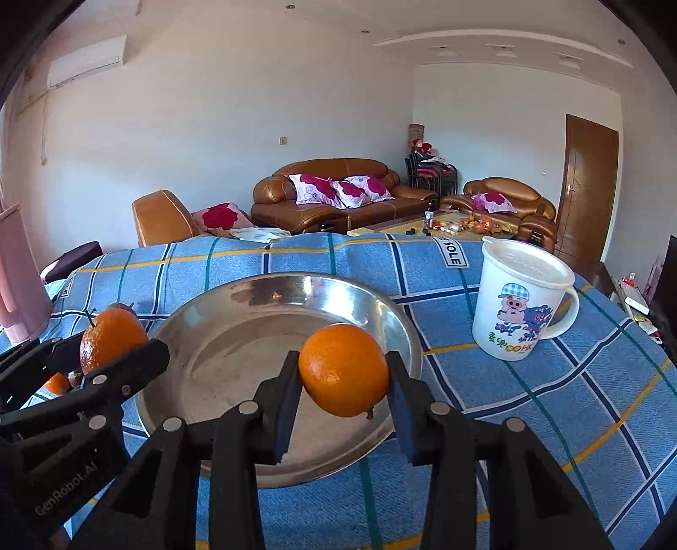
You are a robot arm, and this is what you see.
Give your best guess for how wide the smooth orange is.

3.4 cm

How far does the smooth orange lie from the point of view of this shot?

9.4 cm

